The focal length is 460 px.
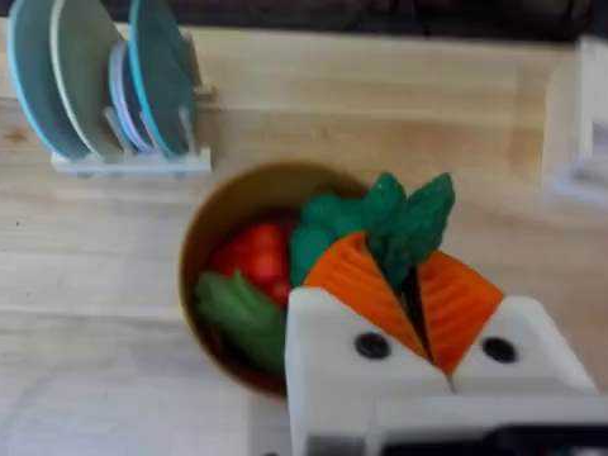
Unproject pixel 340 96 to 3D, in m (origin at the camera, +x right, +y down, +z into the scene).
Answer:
(0.032, -0.119, 0.422)

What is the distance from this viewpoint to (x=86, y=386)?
1.028 feet

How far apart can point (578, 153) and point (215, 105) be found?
0.960 feet

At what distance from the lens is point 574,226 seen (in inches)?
15.65

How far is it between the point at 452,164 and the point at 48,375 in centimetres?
35.9

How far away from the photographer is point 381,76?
43.3 centimetres

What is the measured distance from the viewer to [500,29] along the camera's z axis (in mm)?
1569

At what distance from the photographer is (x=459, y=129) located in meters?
0.42

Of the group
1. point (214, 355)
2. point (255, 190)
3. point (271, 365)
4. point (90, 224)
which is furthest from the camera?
point (90, 224)

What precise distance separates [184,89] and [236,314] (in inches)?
6.87

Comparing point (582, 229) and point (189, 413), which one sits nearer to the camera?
point (189, 413)

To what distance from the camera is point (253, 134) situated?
40.0 cm

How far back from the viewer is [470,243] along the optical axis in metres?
0.38

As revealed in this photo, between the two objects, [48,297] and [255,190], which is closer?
[255,190]

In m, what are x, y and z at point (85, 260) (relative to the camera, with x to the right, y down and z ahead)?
(-0.169, 0.025, 0.346)

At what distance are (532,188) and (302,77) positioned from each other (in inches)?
8.78

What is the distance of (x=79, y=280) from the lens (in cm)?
34.0
